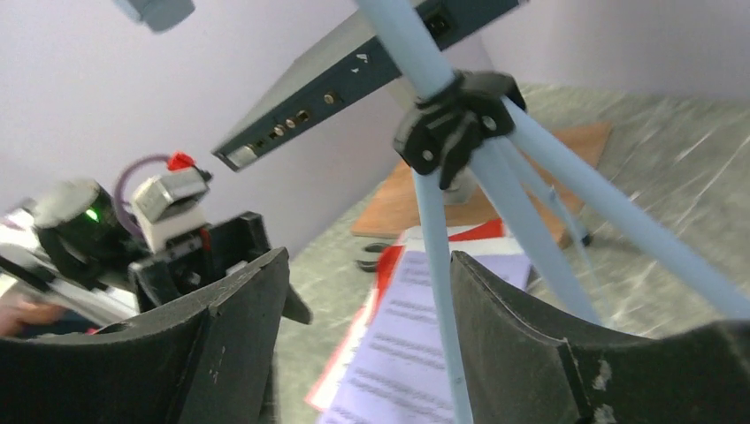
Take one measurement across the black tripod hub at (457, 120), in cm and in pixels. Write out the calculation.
Physical size ≈ 5.9 cm
Edge pixels: (408, 165), (509, 75)
Size in the image = √((509 − 408)² + (165 − 75)²) = 135 px
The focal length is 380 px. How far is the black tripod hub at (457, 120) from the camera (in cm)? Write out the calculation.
Distance from the camera = focal length × physical size ÷ size in the image = 380 × 5.9 ÷ 135 = 16.6 cm
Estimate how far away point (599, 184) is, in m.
0.168
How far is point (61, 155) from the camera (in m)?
0.697
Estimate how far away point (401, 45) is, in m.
0.167
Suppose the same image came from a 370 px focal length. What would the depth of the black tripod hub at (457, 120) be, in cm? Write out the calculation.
Distance from the camera = focal length × physical size ÷ size in the image = 370 × 5.9 ÷ 135 = 16.2 cm
